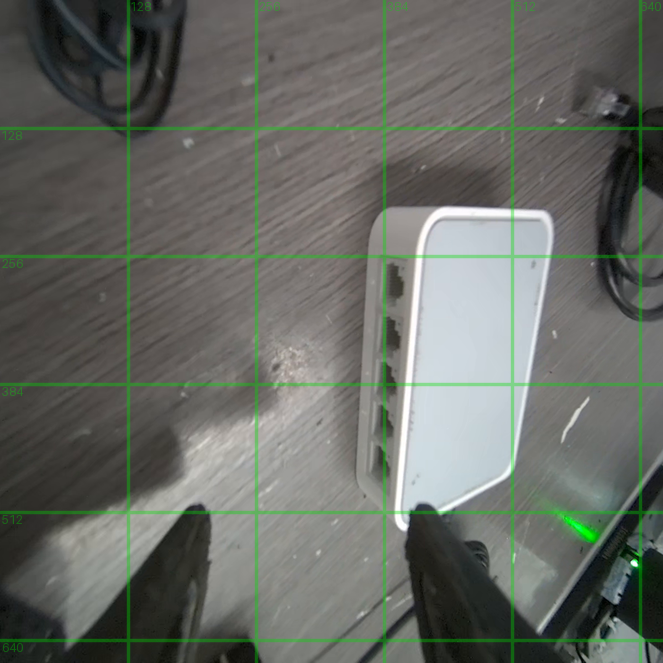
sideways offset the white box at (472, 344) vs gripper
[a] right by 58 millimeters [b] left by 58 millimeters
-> a
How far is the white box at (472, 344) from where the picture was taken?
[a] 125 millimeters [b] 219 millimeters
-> a
